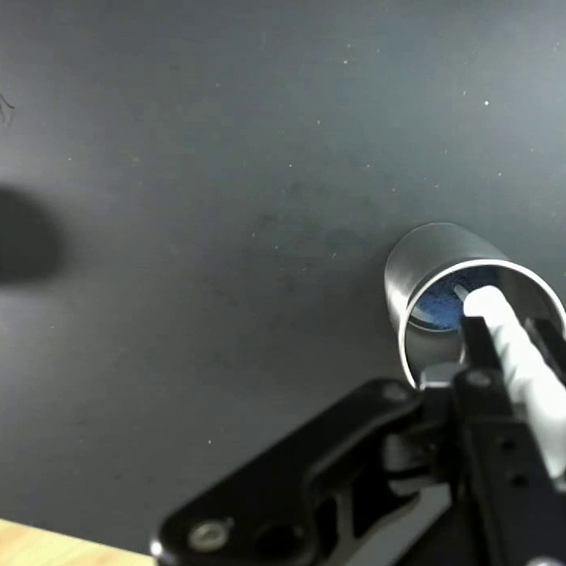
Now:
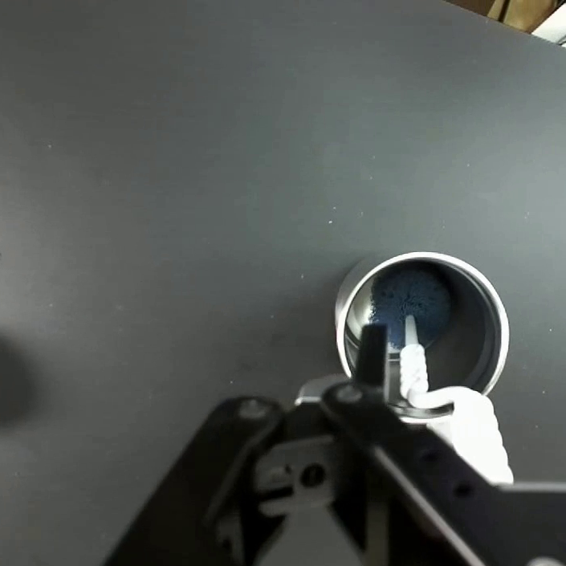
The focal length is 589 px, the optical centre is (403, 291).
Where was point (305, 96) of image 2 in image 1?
out of view
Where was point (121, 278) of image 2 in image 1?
[136, 129]
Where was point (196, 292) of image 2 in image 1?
[212, 143]
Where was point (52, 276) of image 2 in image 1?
[67, 130]
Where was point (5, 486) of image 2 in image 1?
[44, 340]
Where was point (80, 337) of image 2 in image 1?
[101, 192]
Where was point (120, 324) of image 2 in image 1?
[138, 178]
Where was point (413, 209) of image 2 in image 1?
[432, 45]
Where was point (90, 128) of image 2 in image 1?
out of view
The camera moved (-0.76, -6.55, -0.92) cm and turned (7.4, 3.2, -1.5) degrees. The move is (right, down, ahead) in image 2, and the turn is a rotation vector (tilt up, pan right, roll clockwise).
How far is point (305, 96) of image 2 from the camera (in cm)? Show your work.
Same point in image 1: out of view, so can't triangulate
Depth ~ 50.2 cm
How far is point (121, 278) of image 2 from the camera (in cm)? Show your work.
Same point in image 1: (136, 129)
Lens distortion: small
With the camera's turn undone = (136, 129) rotated by (-7.4, -3.2, 1.5) degrees = (107, 198)
Disparity in y = 198 - 278 = -80 px
Pixels from centre = 198 - 291 = -93 px
Depth = (focal length * move down - pixels from centre * move ahead) / disparity = (589 * (-6.55) - (-93) * (-0.92)) / (-80) = (-3857.95 - 85.56) / (-80) = -3943.51 / (-80) = 49.3 cm
